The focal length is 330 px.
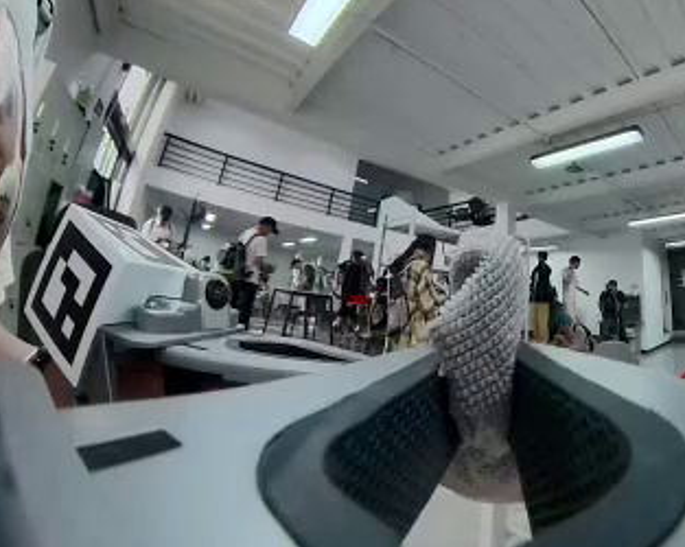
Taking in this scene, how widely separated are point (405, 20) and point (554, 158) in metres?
1.967

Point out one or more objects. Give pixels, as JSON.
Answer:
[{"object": "cloth", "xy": [482, 316]}]

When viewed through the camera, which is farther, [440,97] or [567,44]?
[440,97]

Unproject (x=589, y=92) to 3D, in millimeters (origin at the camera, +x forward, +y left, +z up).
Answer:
(1940, -2012, 1499)

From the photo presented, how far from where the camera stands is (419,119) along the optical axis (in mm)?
3186

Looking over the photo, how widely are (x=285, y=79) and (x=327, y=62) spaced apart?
2.975ft

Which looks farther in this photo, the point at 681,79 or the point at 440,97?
the point at 440,97

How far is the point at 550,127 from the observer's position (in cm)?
238.5

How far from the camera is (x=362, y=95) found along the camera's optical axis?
297.6 centimetres

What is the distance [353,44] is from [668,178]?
414.1 cm

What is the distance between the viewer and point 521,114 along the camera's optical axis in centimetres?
258.4

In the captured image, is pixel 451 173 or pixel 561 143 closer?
pixel 561 143

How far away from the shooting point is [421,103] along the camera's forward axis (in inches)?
113.78

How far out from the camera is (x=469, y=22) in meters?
1.687

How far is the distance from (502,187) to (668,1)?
3.700m

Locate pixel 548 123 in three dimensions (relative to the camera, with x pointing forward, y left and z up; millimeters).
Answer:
(2408, -1841, 1364)

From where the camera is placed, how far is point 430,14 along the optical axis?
172.9cm

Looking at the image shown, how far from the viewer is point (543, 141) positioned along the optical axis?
2.867m
